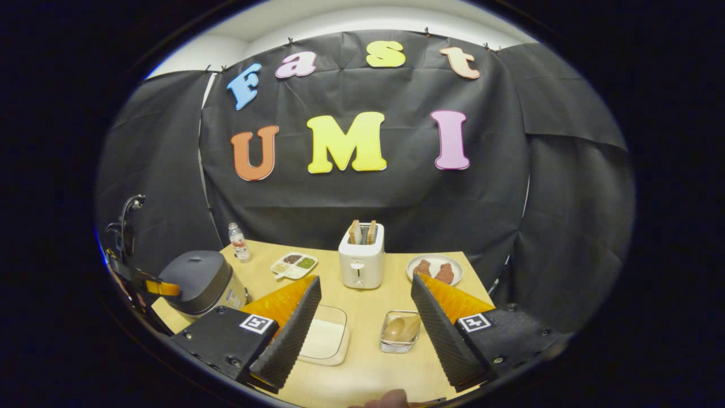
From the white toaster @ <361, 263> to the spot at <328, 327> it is 222 mm.
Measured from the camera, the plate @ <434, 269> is 569 mm away.
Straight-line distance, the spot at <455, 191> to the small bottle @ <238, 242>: 962 mm.
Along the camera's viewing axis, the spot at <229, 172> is 774 mm out.
